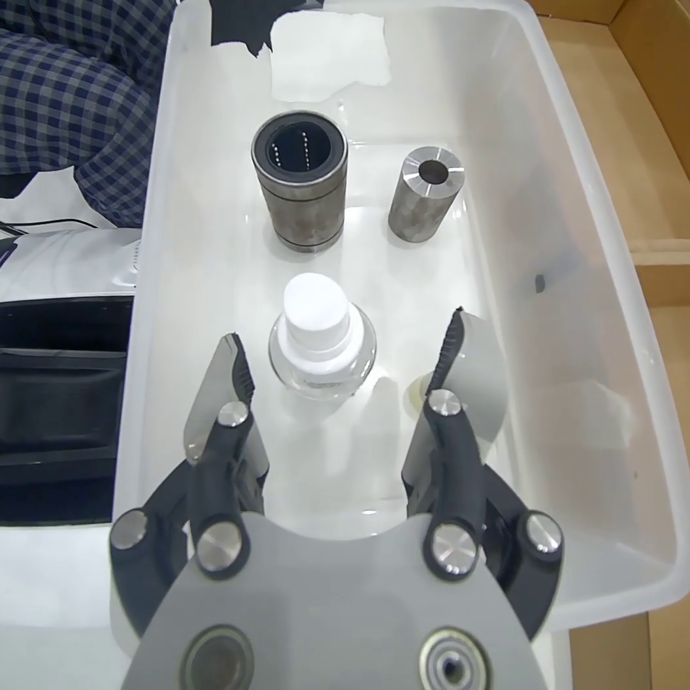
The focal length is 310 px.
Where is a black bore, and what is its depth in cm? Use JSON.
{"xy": [300, 191], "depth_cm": 16.0}
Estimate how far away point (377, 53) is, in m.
0.185
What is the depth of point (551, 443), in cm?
15.9
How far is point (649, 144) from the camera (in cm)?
25.6
